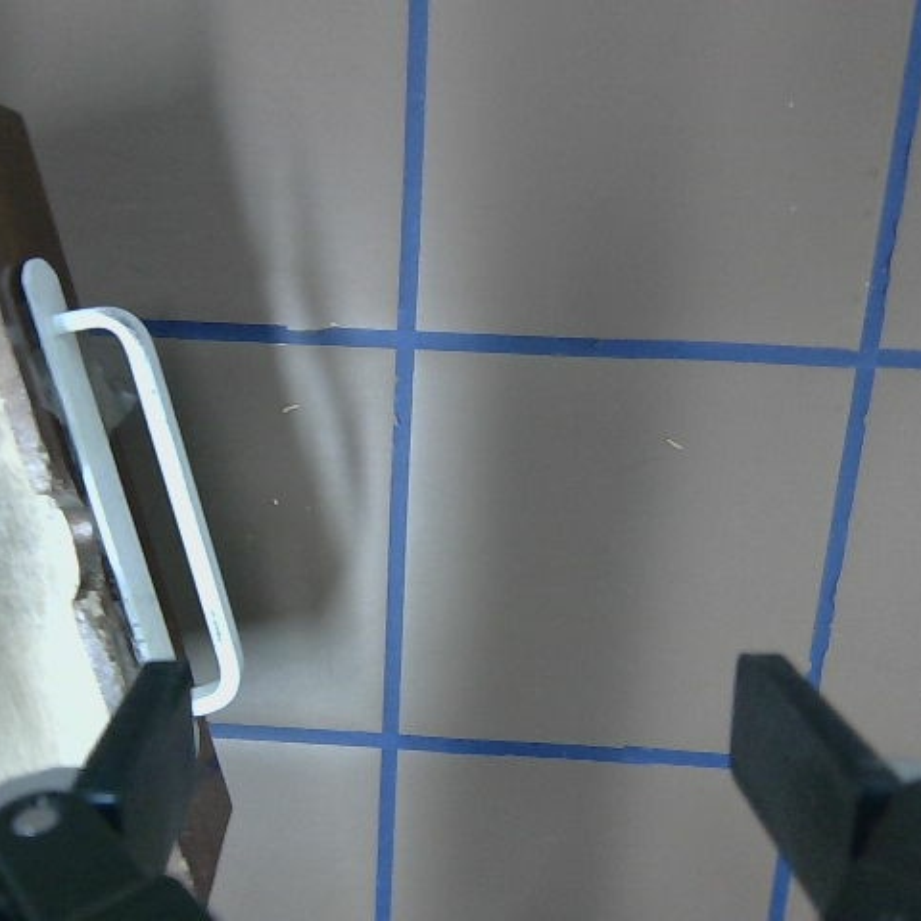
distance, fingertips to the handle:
8.9 inches
